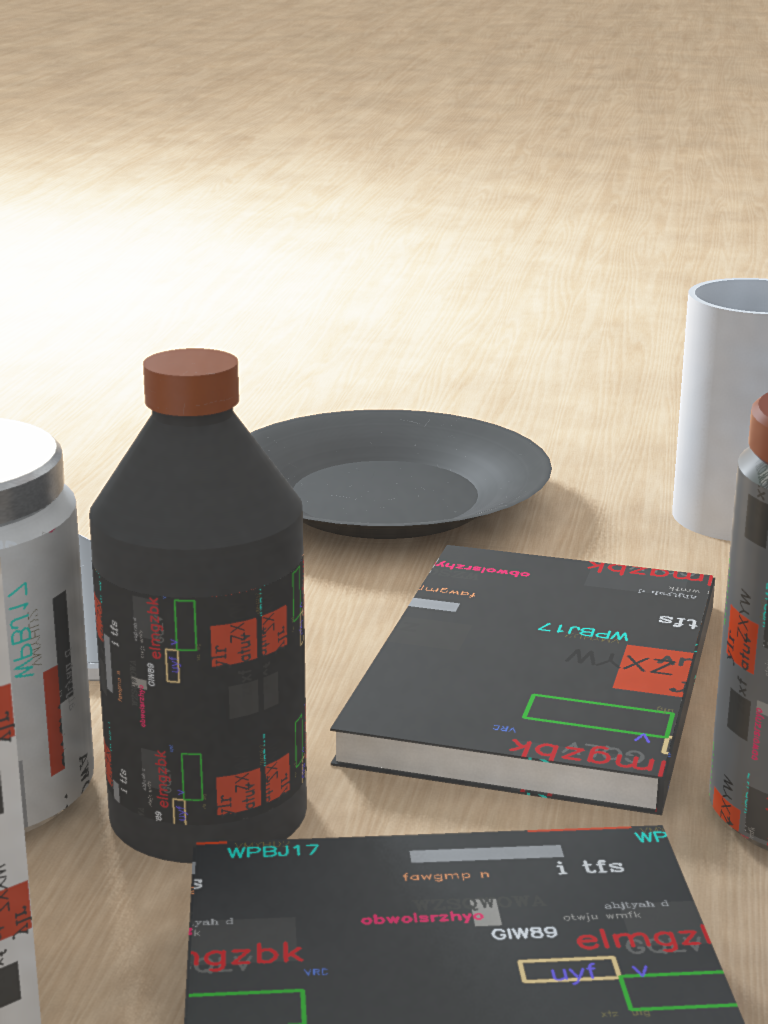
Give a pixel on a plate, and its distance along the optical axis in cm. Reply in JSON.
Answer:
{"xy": [401, 470], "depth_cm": 89.6}

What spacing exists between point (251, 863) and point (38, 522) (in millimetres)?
130

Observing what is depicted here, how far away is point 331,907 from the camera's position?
19.32 inches

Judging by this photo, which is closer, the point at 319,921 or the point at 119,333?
the point at 319,921

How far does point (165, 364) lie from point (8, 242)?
91.6cm

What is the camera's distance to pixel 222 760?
21.64 inches

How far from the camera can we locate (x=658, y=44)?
2.689 meters

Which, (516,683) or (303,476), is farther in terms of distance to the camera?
(303,476)

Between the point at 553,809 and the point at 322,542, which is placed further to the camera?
the point at 322,542

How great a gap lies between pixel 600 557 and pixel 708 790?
0.209 meters

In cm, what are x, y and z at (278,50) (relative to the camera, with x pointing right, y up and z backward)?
(-16.2, 70.7, -259.5)

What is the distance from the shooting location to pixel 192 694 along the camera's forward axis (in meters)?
0.539

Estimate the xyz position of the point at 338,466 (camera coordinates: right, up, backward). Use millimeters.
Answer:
(-24, 24, -901)

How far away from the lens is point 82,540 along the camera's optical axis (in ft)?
2.610

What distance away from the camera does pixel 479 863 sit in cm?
51.2

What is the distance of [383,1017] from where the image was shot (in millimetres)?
446

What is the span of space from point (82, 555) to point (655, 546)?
27.1 centimetres

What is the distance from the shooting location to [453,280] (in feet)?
4.222
